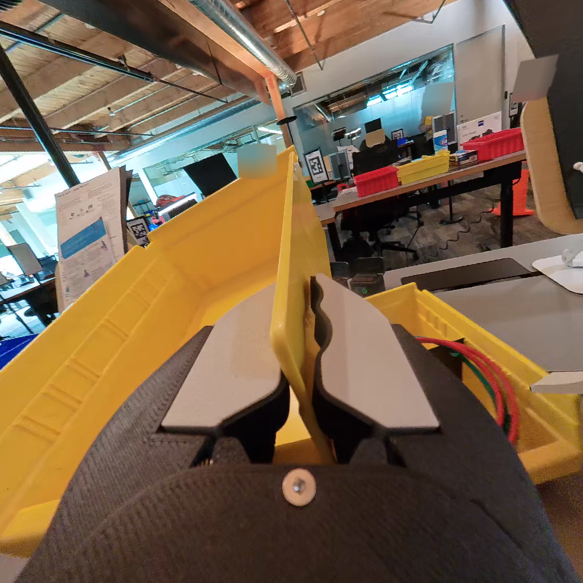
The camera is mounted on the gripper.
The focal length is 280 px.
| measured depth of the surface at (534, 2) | 44cm |
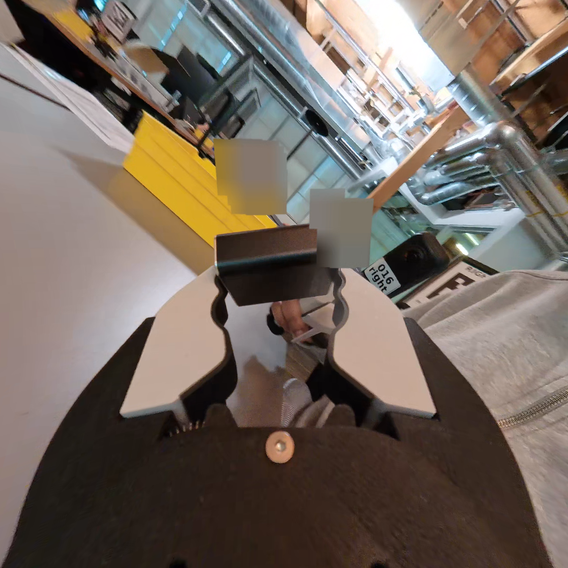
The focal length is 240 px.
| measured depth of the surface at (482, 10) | 224cm |
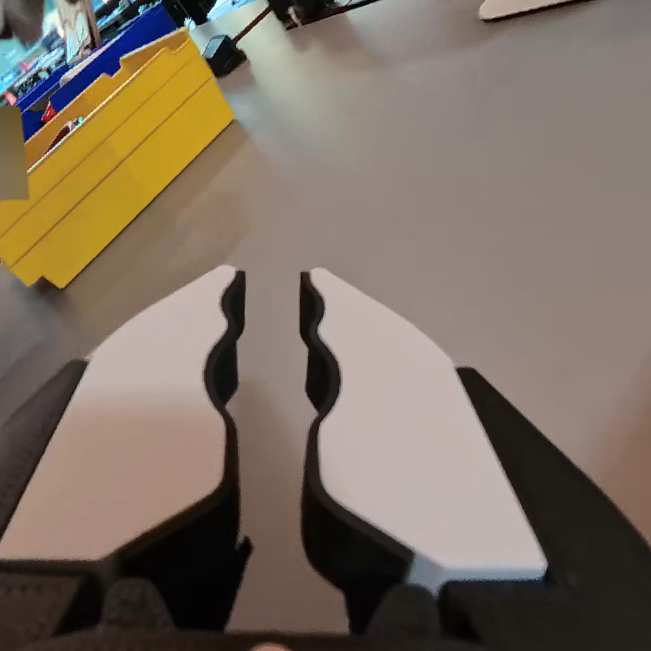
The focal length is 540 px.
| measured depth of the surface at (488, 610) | 6cm |
